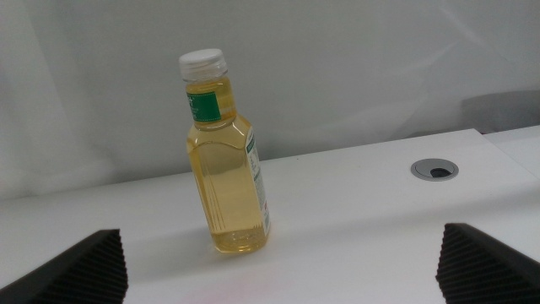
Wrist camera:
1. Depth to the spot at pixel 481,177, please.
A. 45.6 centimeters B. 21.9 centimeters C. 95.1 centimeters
A. 45.6 centimeters
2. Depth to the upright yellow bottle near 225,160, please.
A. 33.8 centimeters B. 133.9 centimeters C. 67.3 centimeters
A. 33.8 centimeters
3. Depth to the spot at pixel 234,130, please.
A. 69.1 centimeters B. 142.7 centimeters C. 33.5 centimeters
C. 33.5 centimeters
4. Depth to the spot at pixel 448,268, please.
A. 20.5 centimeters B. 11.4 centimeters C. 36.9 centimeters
B. 11.4 centimeters
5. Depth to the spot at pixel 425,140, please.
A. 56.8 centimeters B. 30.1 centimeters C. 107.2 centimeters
A. 56.8 centimeters
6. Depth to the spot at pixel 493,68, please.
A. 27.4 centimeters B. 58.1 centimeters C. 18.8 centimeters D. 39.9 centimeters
B. 58.1 centimeters
